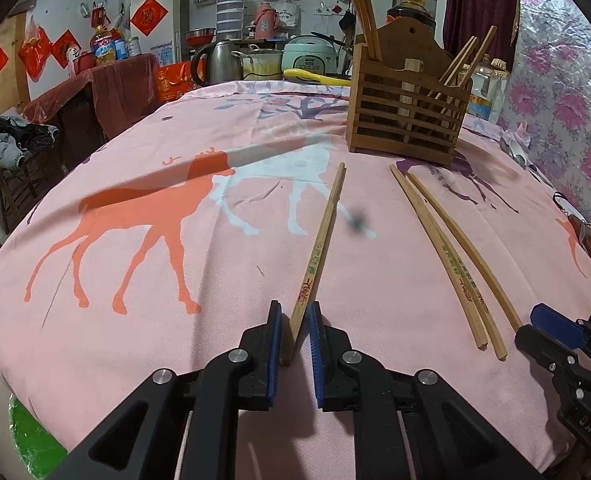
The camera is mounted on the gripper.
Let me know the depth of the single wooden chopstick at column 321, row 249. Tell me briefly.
It's roughly 16.2 cm from the lens.

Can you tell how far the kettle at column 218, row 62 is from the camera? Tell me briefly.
That's 76.2 cm.

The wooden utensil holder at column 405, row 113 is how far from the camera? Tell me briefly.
I'd say 24.6 cm.

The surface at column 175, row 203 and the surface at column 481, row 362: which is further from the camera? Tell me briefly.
That's the surface at column 175, row 203.

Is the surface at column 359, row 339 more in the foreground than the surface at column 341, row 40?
yep

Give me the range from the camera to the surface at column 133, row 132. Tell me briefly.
Depth: 34.6 cm.

